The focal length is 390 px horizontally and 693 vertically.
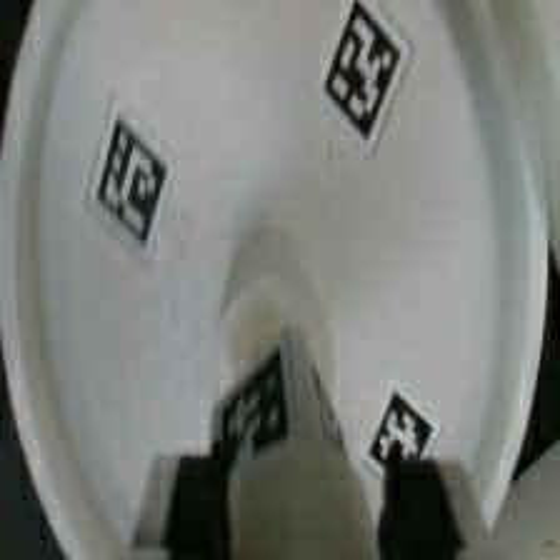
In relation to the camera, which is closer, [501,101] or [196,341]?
[501,101]

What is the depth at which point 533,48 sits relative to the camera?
12.3 centimetres

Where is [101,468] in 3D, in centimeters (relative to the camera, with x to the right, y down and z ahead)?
(-8.0, 4.8, 17.3)

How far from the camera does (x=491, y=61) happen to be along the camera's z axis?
0.460ft

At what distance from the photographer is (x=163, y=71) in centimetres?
14.3

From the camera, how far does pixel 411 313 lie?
161 mm

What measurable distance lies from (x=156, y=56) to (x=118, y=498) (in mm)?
110

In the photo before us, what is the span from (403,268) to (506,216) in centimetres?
3.9

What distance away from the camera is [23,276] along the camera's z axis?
147 millimetres

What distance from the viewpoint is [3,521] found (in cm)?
18.4

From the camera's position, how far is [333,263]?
0.157 meters

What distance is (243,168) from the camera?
0.150 m

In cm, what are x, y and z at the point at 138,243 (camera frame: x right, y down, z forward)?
(-5.7, -0.7, 15.5)

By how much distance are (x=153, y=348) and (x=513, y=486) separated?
0.526 feet

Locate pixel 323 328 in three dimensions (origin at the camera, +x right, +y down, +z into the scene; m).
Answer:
(0.016, 0.012, 0.156)

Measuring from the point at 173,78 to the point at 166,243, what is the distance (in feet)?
0.117

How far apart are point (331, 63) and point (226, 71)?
38 millimetres

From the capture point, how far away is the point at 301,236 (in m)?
0.155

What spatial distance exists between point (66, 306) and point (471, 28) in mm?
164

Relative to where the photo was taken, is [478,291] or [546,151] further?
[478,291]
